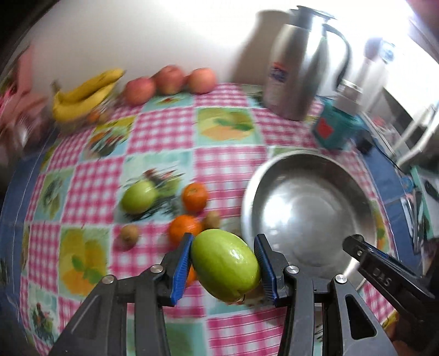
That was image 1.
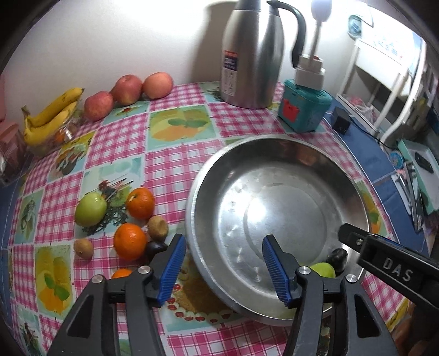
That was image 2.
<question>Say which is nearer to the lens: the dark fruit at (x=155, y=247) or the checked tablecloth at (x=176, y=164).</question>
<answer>the dark fruit</answer>
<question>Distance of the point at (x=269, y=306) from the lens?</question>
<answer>13.2 centimetres</answer>
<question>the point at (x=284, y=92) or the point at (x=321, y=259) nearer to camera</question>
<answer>the point at (x=321, y=259)</answer>
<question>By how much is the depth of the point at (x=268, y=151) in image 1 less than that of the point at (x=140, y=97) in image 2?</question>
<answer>5.3 centimetres</answer>
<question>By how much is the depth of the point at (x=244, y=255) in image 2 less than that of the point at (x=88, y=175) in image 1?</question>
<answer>6.3 centimetres</answer>
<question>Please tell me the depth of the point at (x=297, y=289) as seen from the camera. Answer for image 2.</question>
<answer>6.6 centimetres</answer>
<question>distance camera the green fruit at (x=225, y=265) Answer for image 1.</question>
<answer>8.5 centimetres</answer>
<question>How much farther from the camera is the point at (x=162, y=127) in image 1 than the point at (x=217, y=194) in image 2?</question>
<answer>9.3 centimetres</answer>
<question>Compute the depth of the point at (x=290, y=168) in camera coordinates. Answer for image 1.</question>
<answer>24.6 centimetres</answer>
